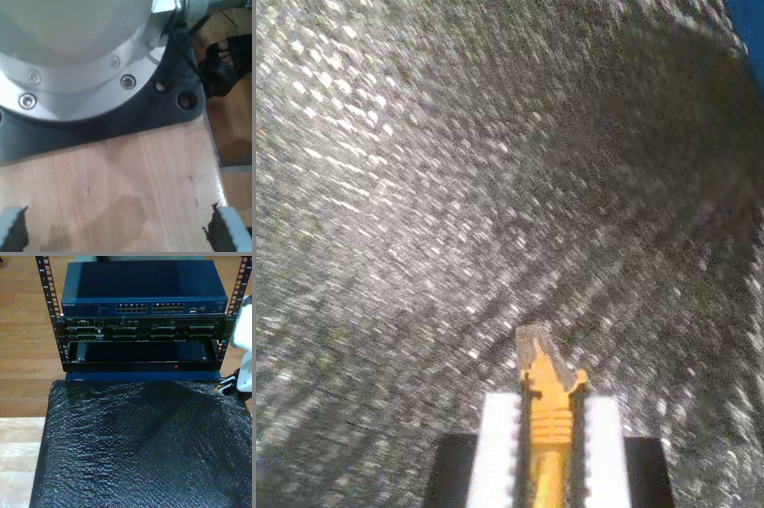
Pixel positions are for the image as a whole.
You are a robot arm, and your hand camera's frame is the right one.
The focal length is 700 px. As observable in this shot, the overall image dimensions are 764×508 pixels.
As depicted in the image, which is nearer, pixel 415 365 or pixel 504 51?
pixel 415 365

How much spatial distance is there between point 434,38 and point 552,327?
0.504 feet

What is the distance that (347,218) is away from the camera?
33.0 centimetres

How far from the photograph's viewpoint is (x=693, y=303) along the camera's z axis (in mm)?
337

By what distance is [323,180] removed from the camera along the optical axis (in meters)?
0.333

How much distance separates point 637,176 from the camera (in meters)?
0.350

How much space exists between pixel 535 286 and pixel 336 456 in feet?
0.374

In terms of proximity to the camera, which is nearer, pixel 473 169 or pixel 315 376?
pixel 315 376

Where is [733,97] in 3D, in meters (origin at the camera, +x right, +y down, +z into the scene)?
(0.118, -0.083, 0.369)

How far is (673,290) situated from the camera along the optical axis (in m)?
0.338

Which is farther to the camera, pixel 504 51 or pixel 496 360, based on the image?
pixel 504 51

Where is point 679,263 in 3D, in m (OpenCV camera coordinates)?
(0.083, 0.005, 0.342)

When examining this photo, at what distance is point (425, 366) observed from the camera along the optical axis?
31.9cm

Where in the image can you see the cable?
(546, 471)

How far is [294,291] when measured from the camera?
32.1cm

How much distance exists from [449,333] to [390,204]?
6.7 cm

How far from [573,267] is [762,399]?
10.9 cm

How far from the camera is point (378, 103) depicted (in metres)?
0.343
